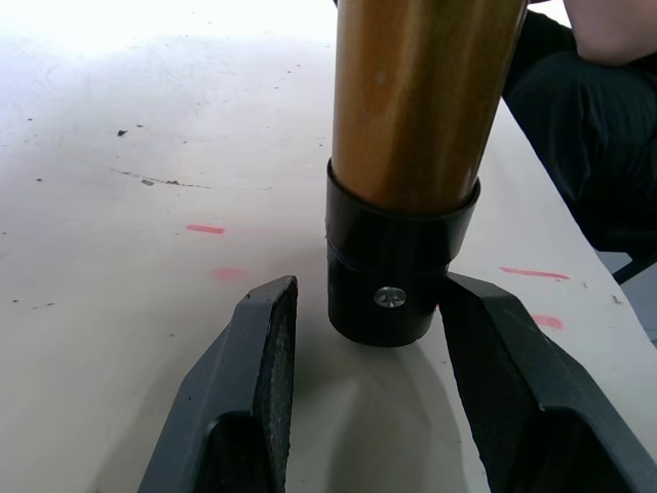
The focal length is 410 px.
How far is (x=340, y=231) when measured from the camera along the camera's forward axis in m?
0.082

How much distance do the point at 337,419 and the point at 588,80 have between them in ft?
2.046

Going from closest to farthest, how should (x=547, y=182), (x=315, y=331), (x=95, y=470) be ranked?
(x=95, y=470) → (x=315, y=331) → (x=547, y=182)

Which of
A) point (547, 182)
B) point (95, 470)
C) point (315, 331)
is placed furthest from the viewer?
point (547, 182)

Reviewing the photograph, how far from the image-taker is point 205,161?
148mm

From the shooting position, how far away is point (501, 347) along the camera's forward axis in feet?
0.216

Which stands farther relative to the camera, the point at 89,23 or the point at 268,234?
the point at 89,23

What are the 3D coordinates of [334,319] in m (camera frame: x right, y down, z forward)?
(0.001, 0.020, 0.103)

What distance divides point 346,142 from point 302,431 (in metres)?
0.060

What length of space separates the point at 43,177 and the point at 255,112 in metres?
0.084

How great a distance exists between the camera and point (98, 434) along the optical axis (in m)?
0.080

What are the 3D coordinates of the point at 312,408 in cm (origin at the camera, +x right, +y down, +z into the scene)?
(-0.4, 3.7, 9.0)

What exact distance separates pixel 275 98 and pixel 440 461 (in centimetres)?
16.2

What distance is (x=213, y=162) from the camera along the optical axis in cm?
14.9

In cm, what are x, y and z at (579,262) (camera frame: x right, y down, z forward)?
(8.6, 0.8, 14.0)

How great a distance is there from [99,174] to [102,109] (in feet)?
0.140

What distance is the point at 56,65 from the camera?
0.180 meters

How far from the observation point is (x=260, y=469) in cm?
6.2

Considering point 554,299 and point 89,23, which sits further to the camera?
point 89,23

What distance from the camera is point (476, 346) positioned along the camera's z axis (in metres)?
0.075

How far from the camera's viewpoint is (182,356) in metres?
0.093

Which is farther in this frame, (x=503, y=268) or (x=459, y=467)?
(x=503, y=268)

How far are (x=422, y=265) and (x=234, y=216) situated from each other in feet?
0.237
